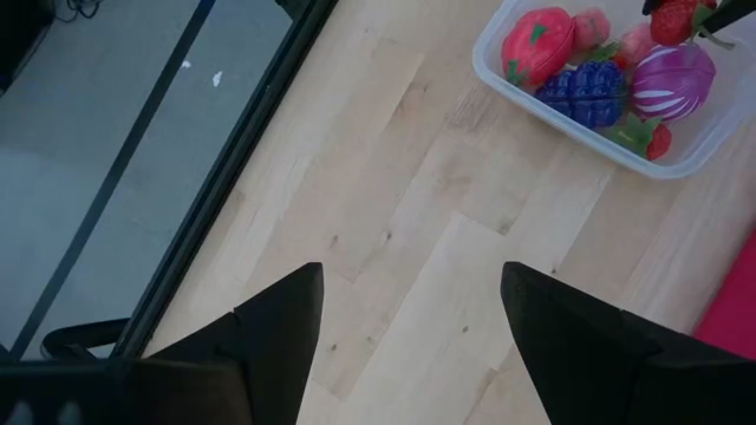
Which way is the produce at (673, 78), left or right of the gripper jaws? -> right
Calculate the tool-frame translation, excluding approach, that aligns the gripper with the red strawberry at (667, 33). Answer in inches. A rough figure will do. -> 7 in right, 3 in up
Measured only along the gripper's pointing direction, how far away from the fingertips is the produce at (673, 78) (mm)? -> 175 mm
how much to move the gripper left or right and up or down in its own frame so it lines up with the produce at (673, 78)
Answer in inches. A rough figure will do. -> 7 in right, 2 in up
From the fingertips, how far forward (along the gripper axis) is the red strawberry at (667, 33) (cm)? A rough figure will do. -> 16 cm
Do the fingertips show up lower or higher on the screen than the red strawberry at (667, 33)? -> lower
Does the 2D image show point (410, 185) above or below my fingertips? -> above
